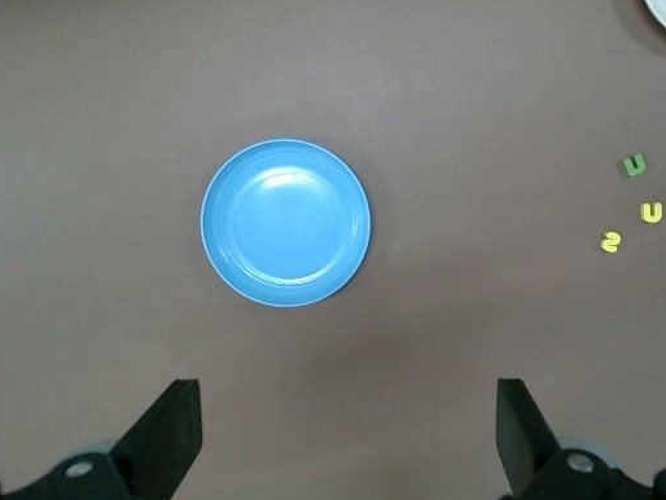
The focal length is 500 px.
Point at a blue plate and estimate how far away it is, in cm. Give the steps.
Pixel: (284, 219)
Edges: (201, 223), (369, 223)
Size in pixels = 369 − 201 = 168 px
Physical size ≈ 19.6 cm
Depth = focal length × physical size ÷ size in pixels = 500 × 19.6 ÷ 168 = 58.3 cm
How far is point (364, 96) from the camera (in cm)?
60.5
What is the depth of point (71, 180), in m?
0.600
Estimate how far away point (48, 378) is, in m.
0.615
